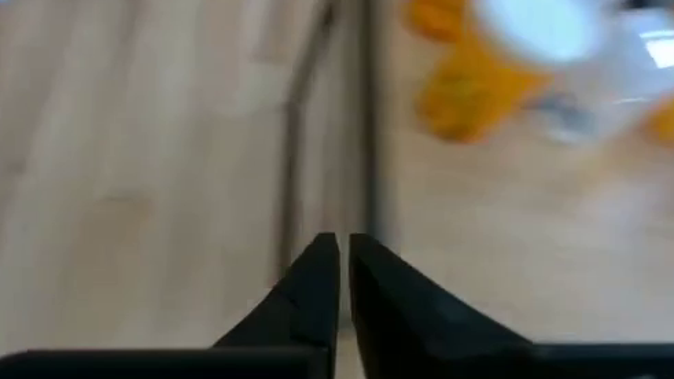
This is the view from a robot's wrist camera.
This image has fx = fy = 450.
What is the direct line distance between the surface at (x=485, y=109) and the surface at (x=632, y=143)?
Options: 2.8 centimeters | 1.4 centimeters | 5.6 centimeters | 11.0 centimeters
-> 11.0 centimeters
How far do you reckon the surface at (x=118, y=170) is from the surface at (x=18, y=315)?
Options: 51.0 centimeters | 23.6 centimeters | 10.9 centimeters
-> 10.9 centimeters
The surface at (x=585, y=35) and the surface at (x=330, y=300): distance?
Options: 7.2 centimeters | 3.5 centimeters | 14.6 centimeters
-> 14.6 centimeters
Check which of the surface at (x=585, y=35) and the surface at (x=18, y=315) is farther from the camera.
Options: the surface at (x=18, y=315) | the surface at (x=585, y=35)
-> the surface at (x=18, y=315)
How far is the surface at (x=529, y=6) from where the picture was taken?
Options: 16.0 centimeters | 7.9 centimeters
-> 16.0 centimeters
